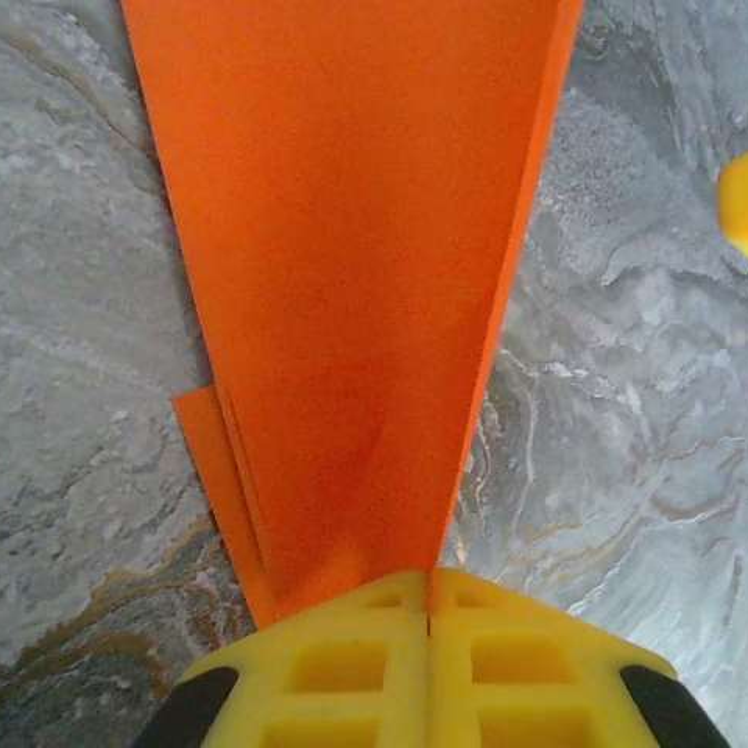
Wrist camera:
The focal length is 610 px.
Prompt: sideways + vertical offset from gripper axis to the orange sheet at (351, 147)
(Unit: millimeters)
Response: The gripper should go 14 mm left and 61 mm up.

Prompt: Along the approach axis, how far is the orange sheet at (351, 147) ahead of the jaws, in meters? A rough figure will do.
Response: Roughly 0.05 m.

